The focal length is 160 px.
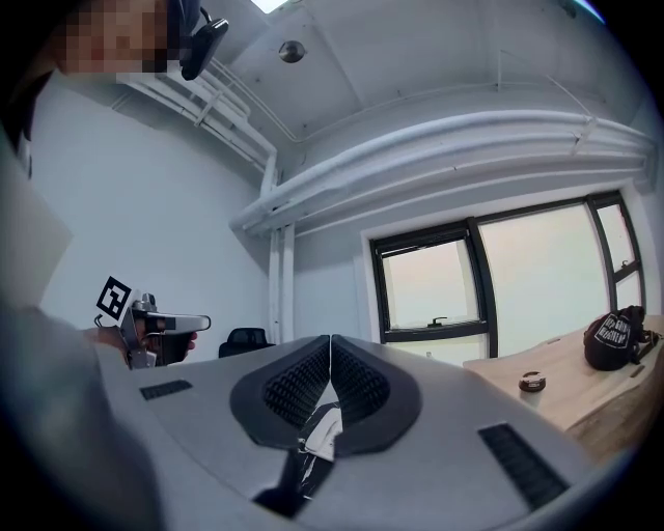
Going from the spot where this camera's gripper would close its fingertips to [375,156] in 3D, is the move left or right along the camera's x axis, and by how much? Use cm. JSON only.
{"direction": "right", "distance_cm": 24.8}

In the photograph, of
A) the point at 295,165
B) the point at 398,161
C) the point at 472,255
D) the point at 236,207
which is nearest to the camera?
the point at 398,161

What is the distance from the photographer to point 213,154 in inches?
50.65

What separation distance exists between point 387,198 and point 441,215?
451 mm

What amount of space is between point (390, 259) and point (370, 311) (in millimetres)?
574

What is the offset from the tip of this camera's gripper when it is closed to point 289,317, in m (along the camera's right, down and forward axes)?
(-0.342, 0.403, 1.140)

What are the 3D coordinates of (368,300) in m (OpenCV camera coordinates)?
(0.277, 0.278, 1.141)

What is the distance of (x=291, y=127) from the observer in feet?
5.225

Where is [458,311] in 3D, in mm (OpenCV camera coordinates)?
(1054, 405, 1074)

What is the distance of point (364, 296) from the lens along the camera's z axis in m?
1.152

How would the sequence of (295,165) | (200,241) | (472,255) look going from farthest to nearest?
1. (295,165)
2. (200,241)
3. (472,255)

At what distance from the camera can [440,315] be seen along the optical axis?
1.142 m

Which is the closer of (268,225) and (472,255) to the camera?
(472,255)

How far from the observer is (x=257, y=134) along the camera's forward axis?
1216 mm

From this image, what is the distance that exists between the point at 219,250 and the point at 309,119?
1.865m

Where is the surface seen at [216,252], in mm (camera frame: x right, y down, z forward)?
(-1067, -99, 1260)

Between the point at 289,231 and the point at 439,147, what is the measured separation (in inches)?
52.38

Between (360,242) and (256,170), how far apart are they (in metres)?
1.741

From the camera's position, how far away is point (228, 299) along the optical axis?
1281 mm

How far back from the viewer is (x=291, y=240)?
141.2 centimetres

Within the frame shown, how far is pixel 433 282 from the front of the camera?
1.222 m

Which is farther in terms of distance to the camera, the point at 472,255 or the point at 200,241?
the point at 200,241

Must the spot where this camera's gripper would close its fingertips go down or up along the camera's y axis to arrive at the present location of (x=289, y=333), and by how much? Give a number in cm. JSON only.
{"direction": "down", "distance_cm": 53.1}

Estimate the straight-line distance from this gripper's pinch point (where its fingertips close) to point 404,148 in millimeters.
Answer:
988

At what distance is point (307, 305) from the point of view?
1.397 m

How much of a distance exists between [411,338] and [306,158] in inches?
85.33

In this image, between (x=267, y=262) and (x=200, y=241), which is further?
(x=267, y=262)
